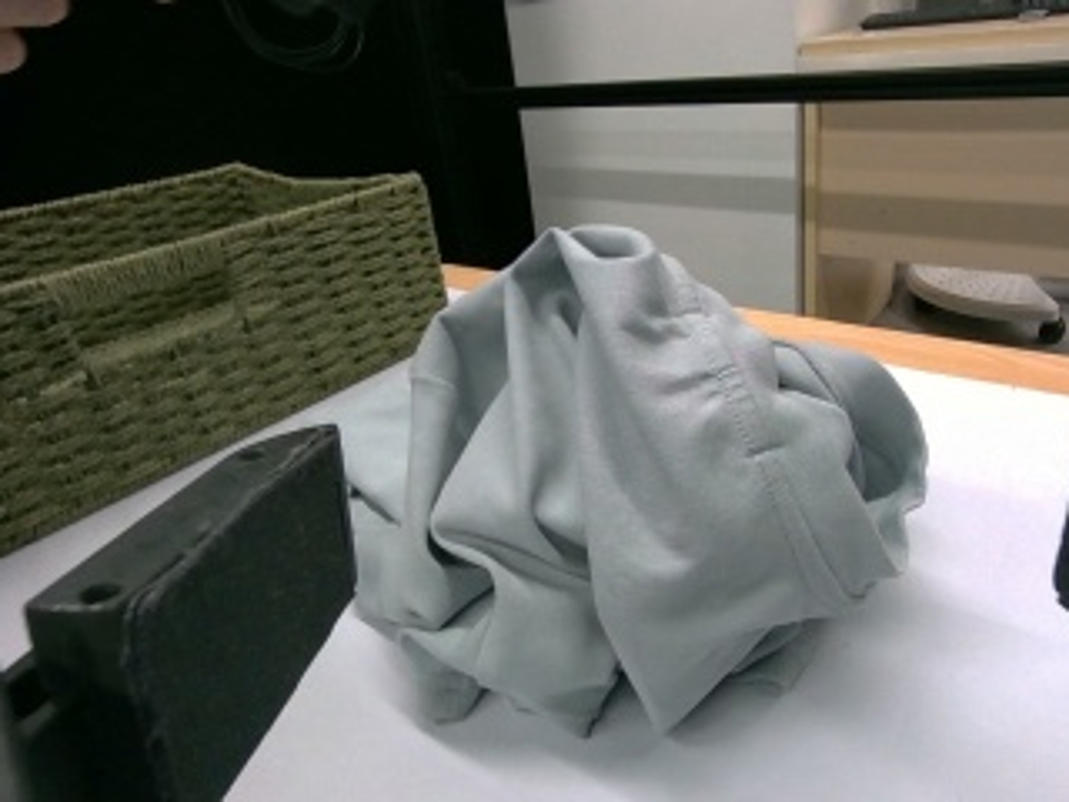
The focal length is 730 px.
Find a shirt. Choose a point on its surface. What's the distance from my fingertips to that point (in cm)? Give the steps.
Where the fingertips would meet: pixel (694, 443), depth ≈ 11.2 cm
Shirt: pixel (633, 466), depth ≈ 19.4 cm
Forward = object depth - fingertip depth = 19.4 - 11.2 = 8.2 cm
Right of the fingertips ≈ -1.0 cm
Down from the fingertips ≈ 1.1 cm
Straight-line distance = √(forward² + right² + down²) = √(8.2² + (-1.0)² + 1.1²) = 8.3 cm
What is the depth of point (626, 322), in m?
0.20
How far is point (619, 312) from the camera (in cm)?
19.6
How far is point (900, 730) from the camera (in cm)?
21.9
